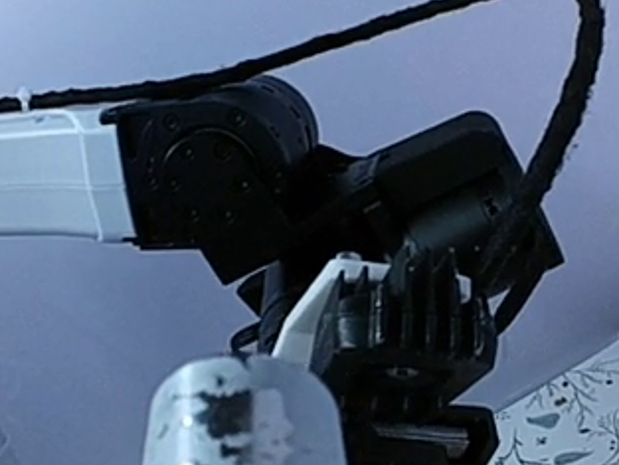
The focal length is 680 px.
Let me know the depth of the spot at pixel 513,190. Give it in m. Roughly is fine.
0.23 m from the camera.
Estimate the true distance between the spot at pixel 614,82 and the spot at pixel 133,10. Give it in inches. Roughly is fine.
Approximately 18 in.
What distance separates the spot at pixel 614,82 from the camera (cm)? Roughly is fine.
It's 61 cm away.
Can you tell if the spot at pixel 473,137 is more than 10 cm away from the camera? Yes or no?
Yes
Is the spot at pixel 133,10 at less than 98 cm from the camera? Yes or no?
Yes
